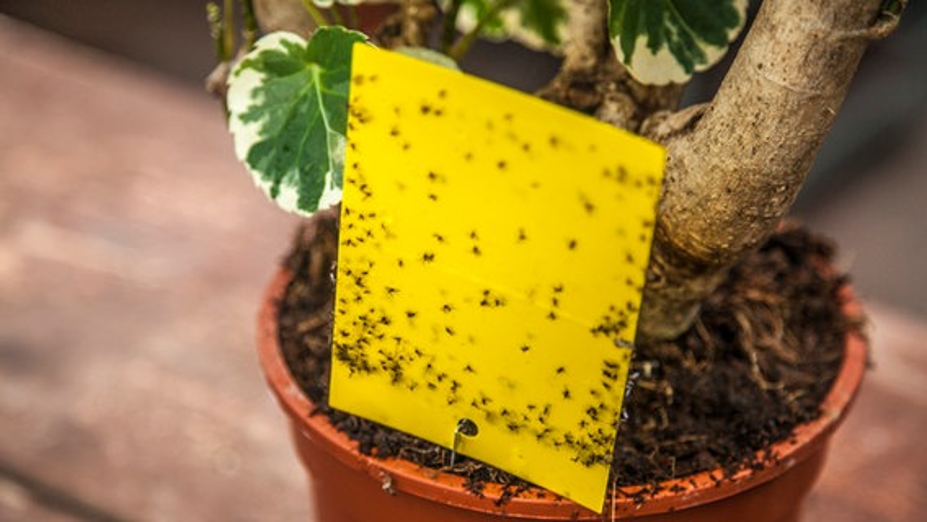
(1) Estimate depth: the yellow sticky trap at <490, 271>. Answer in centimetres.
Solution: 42.1 cm.
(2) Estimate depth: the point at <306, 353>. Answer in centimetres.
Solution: 53.2 cm.
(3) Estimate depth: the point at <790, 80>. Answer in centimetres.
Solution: 41.9 cm.
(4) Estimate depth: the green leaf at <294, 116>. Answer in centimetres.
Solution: 46.8 cm.
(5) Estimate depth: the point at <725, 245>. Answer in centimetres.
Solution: 45.5 cm.
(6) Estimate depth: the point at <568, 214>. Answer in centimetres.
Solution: 40.5 cm.
